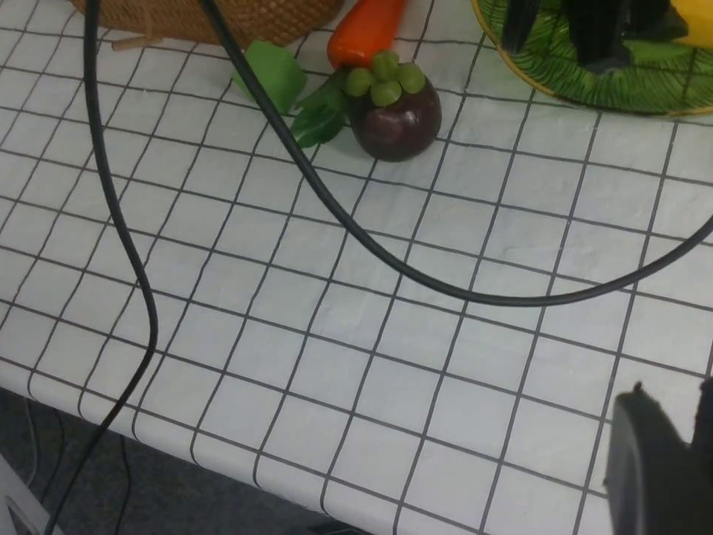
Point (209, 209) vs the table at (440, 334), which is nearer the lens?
the table at (440, 334)
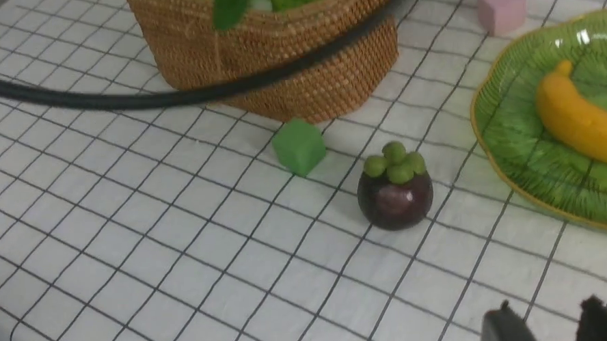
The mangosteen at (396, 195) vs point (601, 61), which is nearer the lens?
the mangosteen at (396, 195)
